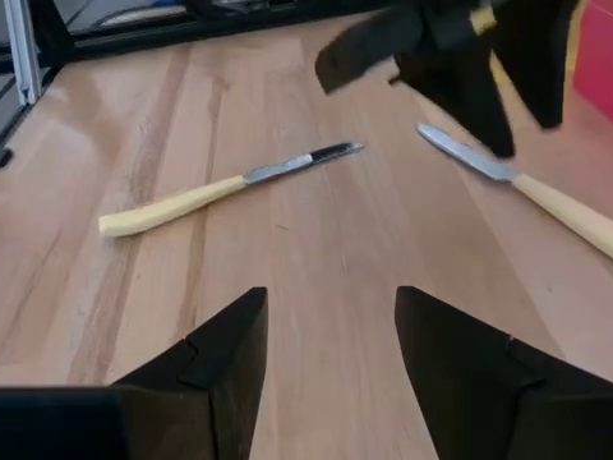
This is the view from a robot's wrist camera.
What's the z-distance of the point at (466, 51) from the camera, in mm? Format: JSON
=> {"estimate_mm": 205}
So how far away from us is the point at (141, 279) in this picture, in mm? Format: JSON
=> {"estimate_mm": 267}
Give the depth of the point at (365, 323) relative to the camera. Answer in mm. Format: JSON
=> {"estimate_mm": 227}
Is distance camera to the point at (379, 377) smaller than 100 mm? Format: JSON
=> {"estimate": false}
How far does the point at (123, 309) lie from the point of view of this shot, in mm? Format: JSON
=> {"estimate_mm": 251}
